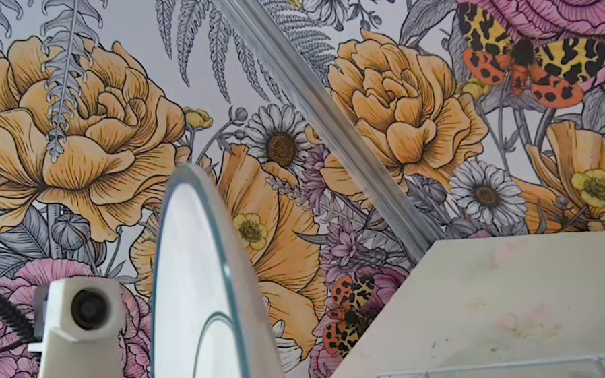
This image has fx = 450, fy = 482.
Q: What's the camera depth reading for the spot at <537, 114> (centimetres)? Roughly is fine.
A: 54cm
Q: how far away is the spot at <320, 140> from the camera in this shot
I need it in centimetres. Roughly is fine.
A: 83cm
Q: Please report the distance between the lens and the spot at <153, 106>. I need it in centimetres. Roughly is fine.
A: 74cm
Q: I want to know how far the spot at <5, 203> is from the camera. I need it in centimetres. Roughly is fine.
A: 64cm
